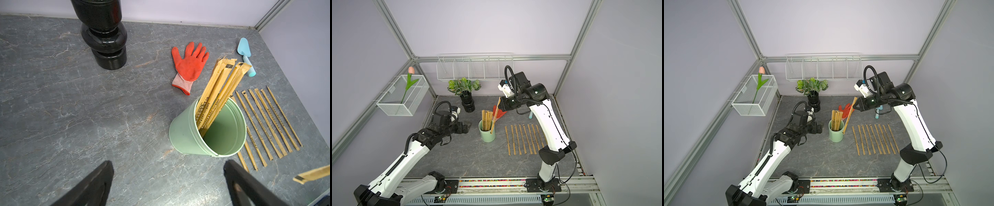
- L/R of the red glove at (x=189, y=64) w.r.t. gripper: right
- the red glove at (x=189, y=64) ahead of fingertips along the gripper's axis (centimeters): 37.1
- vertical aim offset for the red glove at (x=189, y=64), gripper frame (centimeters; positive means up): 1.1
